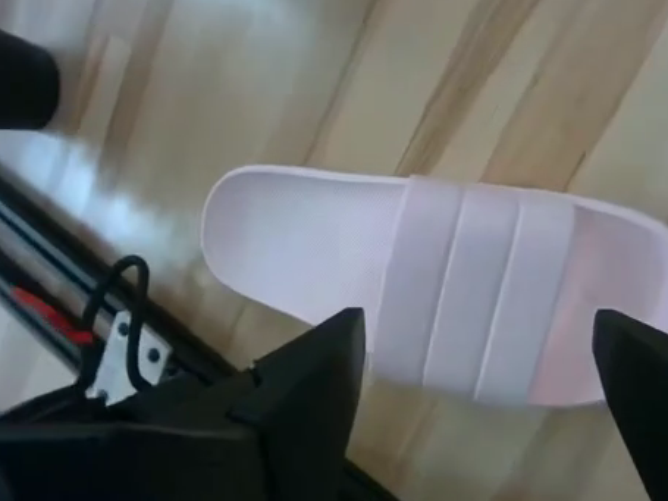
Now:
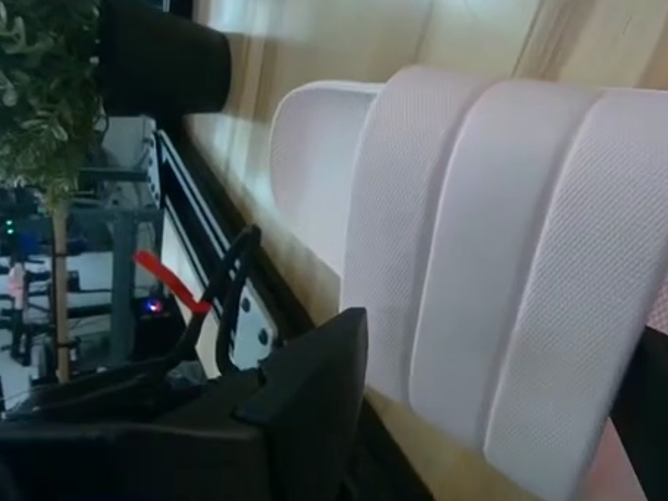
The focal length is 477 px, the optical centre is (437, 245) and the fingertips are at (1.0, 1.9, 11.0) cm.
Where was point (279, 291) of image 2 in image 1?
[157, 313]
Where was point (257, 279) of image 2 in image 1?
[132, 304]
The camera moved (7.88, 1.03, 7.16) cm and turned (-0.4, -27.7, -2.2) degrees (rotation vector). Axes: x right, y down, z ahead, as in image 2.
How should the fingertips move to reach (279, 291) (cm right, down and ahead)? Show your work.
Match in image 1: (157, 313)
Lens distortion: small
Without the rotation = (157, 313) rotated by (0.4, 27.7, 2.2) degrees = (413, 295)
Parallax in x = 413 - 279 = 134 px
Pixels from centre = 413 - 437 = -24 px
Depth = (focal length · move right - pixels from centre · move ahead) / parallax = (477 · 7.88 - (-24) · 7.16) / 134 = (3758.76 - (-171.84)) / 134 = 3930.6 / 134 = 29.3 cm
Right of the camera = (x - centre x) · depth / focal length = (279 - 437) · 29.3 / 477 = -9.7 cm
Down from the camera = (y - centre y) · depth / focal length = (291 - 245) · 29.3 / 477 = 2.8 cm
From the fingertips = (right, down, depth) - fingertips = (-9.7, 2.8, 29.3) - (1.0, 1.9, 11.0) = (-10.7, 0.9, 18.3) cm
Between the fingers? no
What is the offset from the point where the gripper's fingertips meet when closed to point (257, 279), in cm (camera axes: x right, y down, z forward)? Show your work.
Match in image 1: (132, 304)
Lens distortion: small
Without the rotation = (132, 304) rotated by (0.4, 27.7, 2.2) degrees = (395, 286)
Parallax in x = 395 - 257 = 138 px
Pixels from centre = 395 - 437 = -42 px
Depth = (focal length · move right - pixels from centre · move ahead) / parallax = (477 · 7.88 - (-42) · 7.16) / 138 = (3758.76 - (-300.72)) / 138 = 4059.48 / 138 = 29.4 cm
Right of the camera = (x - centre x) · depth / focal length = (257 - 437) · 29.4 / 477 = -11.1 cm
Down from the camera = (y - centre y) · depth / focal length = (279 - 245) · 29.4 / 477 = 2.1 cm
From the fingertips = (right, down, depth) - fingertips = (-11.1, 2.1, 29.4) - (1.0, 1.9, 11.0) = (-12.1, 0.2, 18.4) cm
Between the fingers? no
